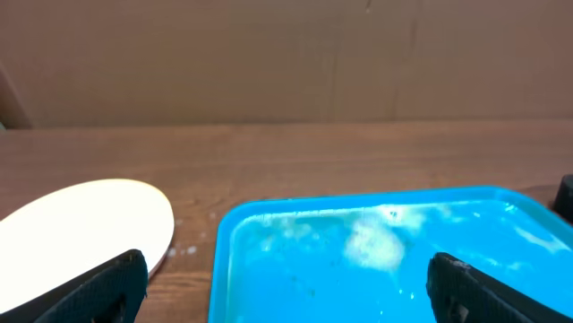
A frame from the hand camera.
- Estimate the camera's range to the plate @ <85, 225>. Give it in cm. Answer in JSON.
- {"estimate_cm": 33.9}
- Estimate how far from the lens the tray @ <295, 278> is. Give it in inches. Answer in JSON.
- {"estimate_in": 11.5}
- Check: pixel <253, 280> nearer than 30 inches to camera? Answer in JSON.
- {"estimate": true}
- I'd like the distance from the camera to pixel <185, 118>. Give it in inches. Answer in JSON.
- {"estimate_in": 24.5}
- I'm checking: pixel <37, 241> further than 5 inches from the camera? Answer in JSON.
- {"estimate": true}
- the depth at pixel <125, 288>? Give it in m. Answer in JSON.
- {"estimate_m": 0.084}
